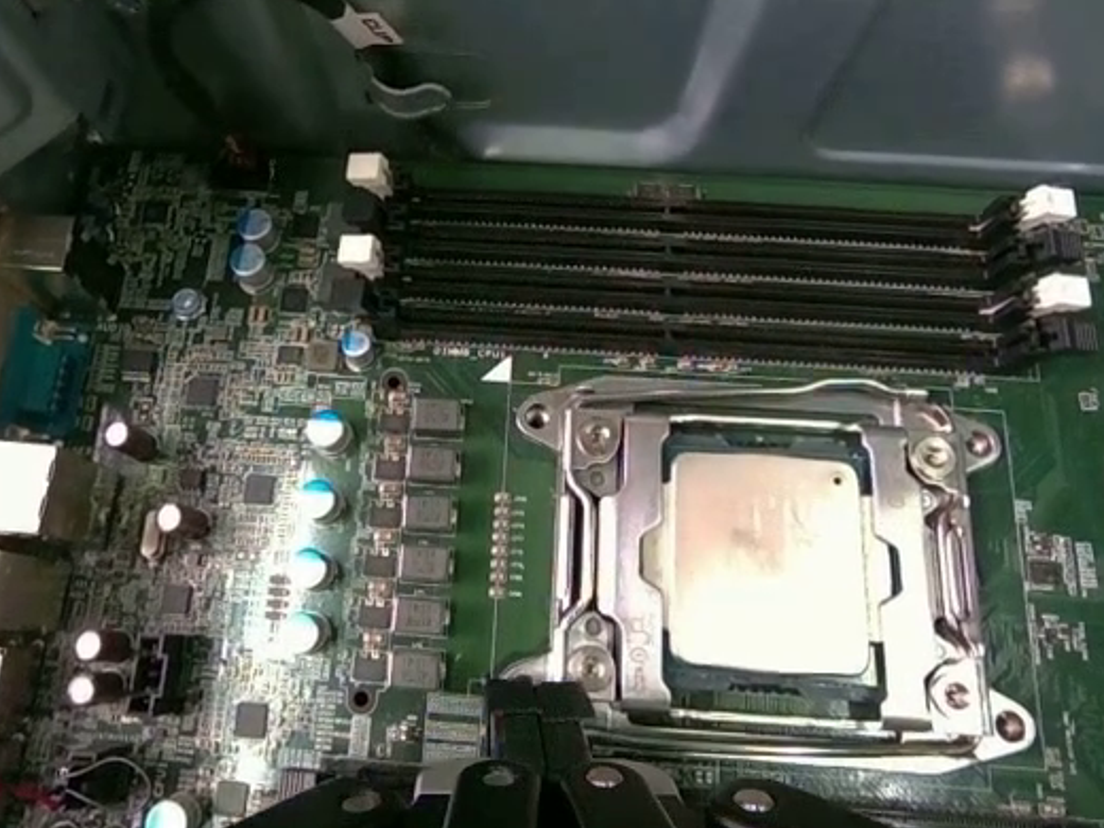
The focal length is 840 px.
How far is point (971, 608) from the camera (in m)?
0.16
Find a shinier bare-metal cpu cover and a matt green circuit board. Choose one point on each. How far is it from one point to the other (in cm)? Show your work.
Shinier bare-metal cpu cover: pixel (763, 574), depth: about 16.5 cm
Matt green circuit board: pixel (219, 478), depth: about 18.2 cm
Offset in the image plane: about 11.3 cm
Depth offset = 18.2 - 16.5 = 1.7 cm
Distance = sqrt(offset in the image plane^2 + depth offset^2) = sqrt(11.3^2 + 1.7^2) = 11.4 cm
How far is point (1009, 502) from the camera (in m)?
0.17
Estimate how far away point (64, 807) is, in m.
0.15
